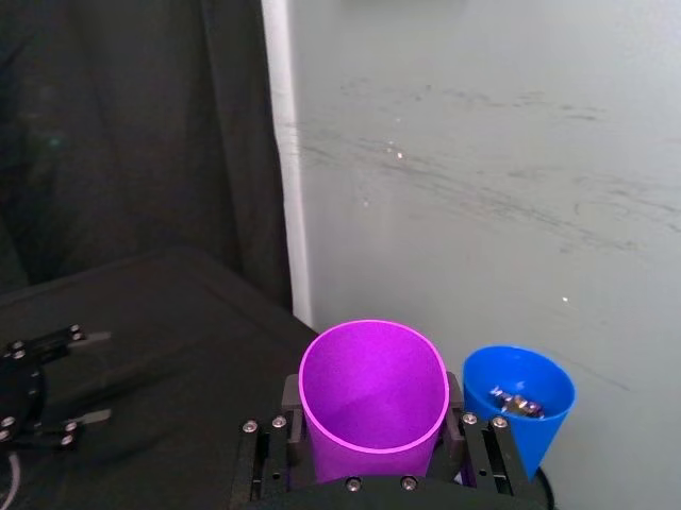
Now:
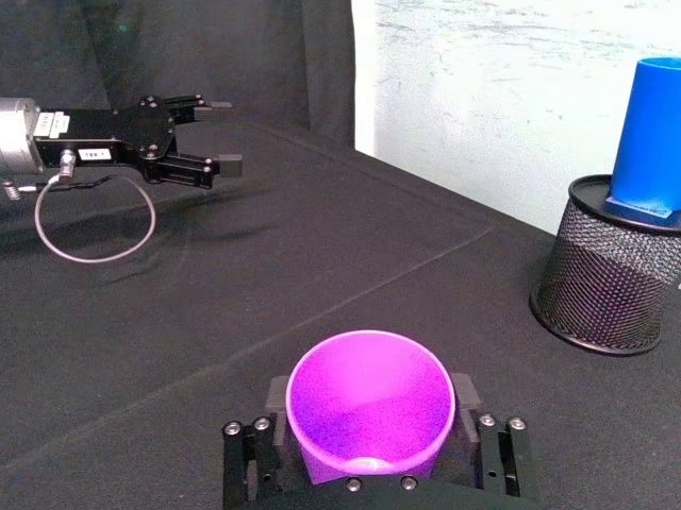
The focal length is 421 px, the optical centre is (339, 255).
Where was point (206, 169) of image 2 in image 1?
[66, 440]
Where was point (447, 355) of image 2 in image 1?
out of view
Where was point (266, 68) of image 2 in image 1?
[189, 201]
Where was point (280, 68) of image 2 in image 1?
[204, 199]
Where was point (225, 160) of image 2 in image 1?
[92, 422]
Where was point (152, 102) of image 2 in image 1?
[19, 350]
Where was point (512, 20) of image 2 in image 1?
[417, 166]
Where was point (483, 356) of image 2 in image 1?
out of view
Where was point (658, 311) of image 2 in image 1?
out of view
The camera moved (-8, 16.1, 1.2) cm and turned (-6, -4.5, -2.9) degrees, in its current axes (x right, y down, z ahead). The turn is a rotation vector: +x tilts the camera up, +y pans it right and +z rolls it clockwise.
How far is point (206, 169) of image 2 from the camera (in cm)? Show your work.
Match in image 1: (66, 440)
Lens distortion: small
Without the rotation = (66, 440) rotated by (6, 4.5, 2.9) degrees = (112, 371)
Parallax in y = 371 - 169 = 202 px
Pixels from centre = 371 - 255 = 116 px
Depth = (focal length · move down - pixels from centre · move ahead) / parallax = (421 · 16.1 - 116 · 1.2) / 202 = (6778.1 - 139.2) / 202 = 6638.9 / 202 = 32.9 cm
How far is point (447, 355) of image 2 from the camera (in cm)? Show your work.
Match in image 1: out of view, so can't triangulate
Estimated depth ≈ 28.5 cm
